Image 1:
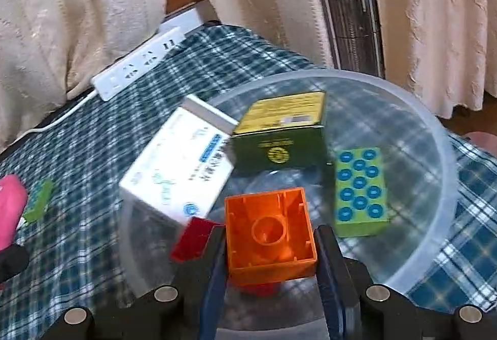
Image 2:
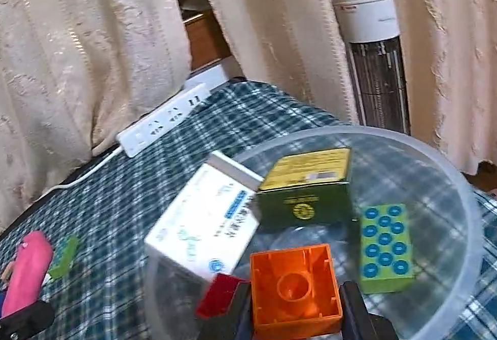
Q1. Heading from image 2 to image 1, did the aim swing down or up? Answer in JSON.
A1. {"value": "down"}

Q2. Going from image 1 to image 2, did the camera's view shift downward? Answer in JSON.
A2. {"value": "no"}

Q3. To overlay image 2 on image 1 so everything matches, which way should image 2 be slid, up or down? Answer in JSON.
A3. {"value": "up"}

